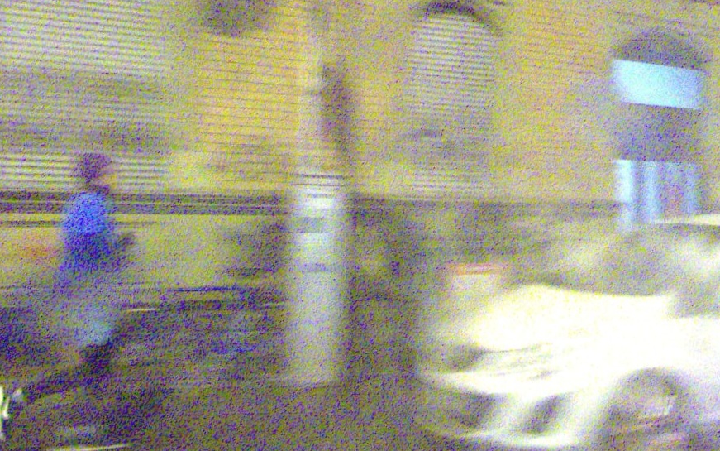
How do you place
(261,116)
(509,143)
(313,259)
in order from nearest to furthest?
1. (313,259)
2. (261,116)
3. (509,143)

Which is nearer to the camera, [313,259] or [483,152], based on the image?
[313,259]

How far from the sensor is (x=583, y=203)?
8746 mm

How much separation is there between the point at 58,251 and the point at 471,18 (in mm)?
4998

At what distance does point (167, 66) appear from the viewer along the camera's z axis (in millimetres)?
7440

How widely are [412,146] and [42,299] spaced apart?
4.12 metres

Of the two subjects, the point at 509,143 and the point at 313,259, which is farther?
the point at 509,143

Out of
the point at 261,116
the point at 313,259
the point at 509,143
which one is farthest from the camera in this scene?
the point at 509,143

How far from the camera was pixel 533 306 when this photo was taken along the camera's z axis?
4.67 meters

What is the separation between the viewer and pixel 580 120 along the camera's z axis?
8842mm

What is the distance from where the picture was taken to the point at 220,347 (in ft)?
23.1

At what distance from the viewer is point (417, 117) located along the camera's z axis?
8.38 m

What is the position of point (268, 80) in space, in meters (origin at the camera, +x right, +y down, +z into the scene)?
(-0.79, -1.24, 7.55)

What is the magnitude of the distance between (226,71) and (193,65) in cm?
28

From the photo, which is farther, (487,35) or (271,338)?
(487,35)

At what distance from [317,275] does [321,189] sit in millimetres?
702

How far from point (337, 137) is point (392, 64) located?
0.96m

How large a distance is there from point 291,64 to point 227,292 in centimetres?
204

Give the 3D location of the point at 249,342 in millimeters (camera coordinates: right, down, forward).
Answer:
(-894, 934, 7169)

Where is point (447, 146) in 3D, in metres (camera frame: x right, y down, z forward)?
(0.92, -0.80, 8.52)

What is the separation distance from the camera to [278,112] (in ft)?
24.9

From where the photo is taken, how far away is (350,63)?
25.8 ft

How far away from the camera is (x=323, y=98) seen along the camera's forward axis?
7.71 meters
